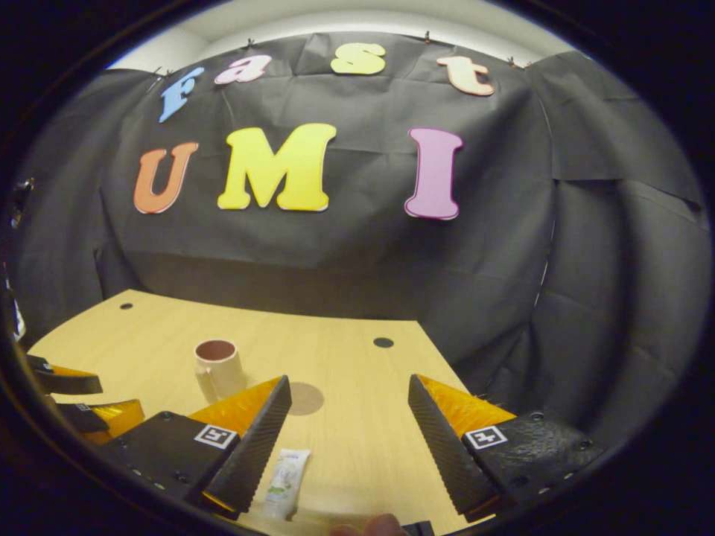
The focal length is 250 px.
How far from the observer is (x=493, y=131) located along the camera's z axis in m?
0.566

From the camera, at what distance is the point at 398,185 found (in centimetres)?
62.4

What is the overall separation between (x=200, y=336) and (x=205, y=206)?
1.419 ft

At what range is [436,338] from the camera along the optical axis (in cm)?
72.7

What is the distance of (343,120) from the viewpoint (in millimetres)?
597

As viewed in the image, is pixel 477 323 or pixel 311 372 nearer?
pixel 311 372

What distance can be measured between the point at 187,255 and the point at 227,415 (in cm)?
72.2

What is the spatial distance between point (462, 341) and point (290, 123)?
0.975 metres

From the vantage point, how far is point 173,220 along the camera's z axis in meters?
0.579

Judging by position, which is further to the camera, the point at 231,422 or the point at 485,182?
the point at 485,182

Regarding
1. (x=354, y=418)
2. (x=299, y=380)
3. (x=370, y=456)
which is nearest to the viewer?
(x=370, y=456)

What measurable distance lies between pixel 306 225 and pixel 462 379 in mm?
832

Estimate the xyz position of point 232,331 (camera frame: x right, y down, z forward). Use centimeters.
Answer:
(-31.8, 18.1, 52.9)

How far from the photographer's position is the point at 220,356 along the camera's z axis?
340 mm

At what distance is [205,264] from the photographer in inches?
24.81

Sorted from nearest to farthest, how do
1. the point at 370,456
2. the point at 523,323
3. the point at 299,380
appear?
1. the point at 370,456
2. the point at 299,380
3. the point at 523,323

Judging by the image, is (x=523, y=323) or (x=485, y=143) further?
(x=523, y=323)

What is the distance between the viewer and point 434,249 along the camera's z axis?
66.1 cm

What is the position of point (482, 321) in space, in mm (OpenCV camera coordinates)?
(413, 199, 700)

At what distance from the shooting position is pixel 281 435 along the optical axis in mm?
258

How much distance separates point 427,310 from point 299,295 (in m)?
0.391

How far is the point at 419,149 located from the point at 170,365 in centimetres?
86.4

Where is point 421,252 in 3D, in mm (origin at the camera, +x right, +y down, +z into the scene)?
(181, -50, 665)
